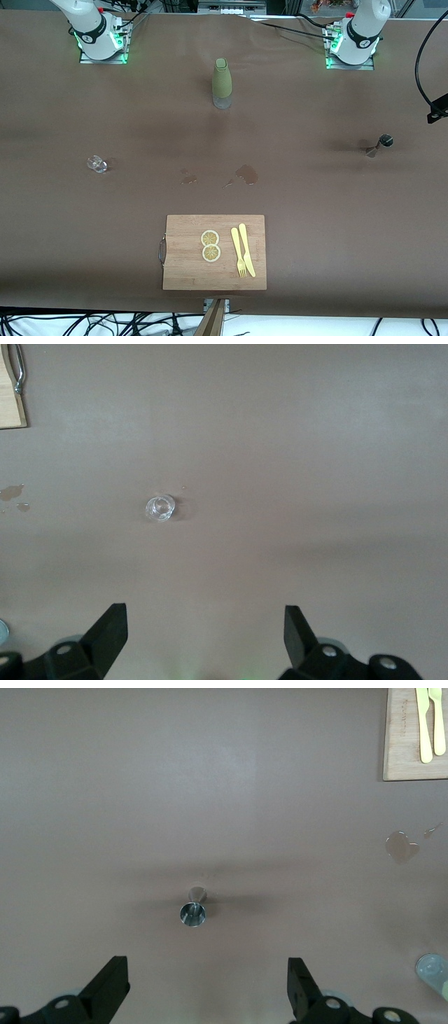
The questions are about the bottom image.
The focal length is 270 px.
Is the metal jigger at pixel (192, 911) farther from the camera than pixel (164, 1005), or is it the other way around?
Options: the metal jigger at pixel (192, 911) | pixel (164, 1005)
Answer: pixel (164, 1005)
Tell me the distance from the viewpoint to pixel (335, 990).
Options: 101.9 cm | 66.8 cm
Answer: 66.8 cm
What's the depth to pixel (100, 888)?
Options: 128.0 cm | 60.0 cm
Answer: 60.0 cm
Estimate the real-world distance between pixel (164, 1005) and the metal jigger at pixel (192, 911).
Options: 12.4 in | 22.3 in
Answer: 12.4 in
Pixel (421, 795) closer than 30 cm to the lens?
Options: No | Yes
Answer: No
